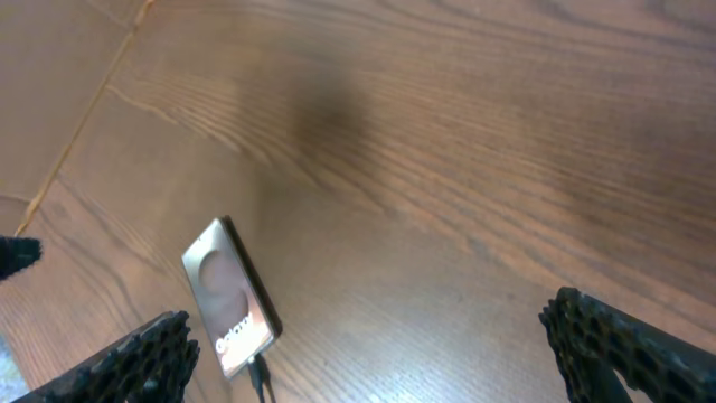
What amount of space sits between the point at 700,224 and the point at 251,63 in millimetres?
500

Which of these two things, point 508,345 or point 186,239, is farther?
point 186,239

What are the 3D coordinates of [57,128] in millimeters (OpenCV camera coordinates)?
(-548, -132, 663)

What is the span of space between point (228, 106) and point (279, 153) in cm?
13.1

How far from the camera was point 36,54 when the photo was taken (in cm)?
60.9

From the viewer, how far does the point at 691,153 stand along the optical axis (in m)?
0.247

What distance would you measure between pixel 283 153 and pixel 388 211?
0.508ft

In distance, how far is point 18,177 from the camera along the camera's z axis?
2.118ft

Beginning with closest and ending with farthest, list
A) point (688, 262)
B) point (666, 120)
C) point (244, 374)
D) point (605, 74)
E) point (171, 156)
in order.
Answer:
point (688, 262)
point (666, 120)
point (605, 74)
point (244, 374)
point (171, 156)

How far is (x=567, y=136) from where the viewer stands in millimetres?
287

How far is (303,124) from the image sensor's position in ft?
1.384

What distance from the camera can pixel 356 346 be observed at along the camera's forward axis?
1.039 ft

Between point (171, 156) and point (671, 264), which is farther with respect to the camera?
point (171, 156)

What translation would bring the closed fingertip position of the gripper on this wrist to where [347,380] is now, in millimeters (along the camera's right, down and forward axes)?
(-6, 120, 217)

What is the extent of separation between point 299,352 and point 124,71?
0.631 meters

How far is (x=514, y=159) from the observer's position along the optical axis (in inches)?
11.84

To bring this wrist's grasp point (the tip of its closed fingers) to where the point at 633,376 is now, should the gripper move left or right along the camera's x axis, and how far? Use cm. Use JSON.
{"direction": "right", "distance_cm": 5.1}

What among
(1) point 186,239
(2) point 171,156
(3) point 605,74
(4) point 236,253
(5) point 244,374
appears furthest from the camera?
(2) point 171,156

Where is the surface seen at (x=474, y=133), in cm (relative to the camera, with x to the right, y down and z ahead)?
(10.7, -5.9, 32.2)

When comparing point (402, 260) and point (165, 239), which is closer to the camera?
point (402, 260)

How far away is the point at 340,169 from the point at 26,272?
0.629 metres

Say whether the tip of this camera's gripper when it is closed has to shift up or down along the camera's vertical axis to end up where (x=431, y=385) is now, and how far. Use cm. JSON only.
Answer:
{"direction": "down", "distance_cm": 10.9}

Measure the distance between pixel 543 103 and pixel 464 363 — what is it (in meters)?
0.220

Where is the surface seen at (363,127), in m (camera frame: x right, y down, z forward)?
(0.009, -0.076, 0.381)

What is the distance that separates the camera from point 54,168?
2.231 ft

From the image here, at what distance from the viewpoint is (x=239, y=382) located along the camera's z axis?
0.362 metres

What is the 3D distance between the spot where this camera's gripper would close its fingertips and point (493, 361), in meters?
0.216
